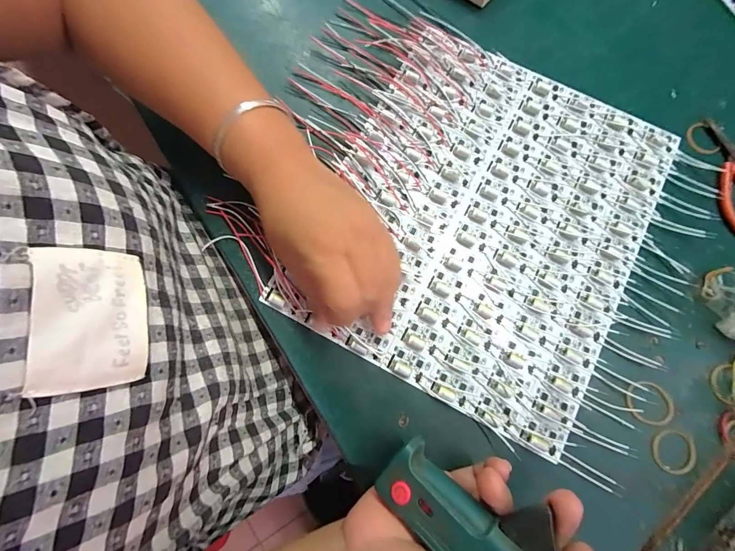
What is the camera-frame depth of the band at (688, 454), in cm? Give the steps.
Edge pixels: (674, 429), (674, 475)
Real span parallel to the image plane ≈ 3.2 cm
Apparent span = 475 - 429 = 46 px
Focal length ≈ 350 px
Distance from the camera = focal length * real span / apparent span = 350 * 3.2 / 46 = 24.3 cm
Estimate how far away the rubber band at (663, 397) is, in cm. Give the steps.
Edge pixels: (625, 403), (674, 403)
Real span parallel to the image plane ≈ 3.5 cm
Apparent span = 674 - 625 = 49 px
Distance from the camera = focal length * real span / apparent span = 350 * 3.5 / 49 = 25.0 cm
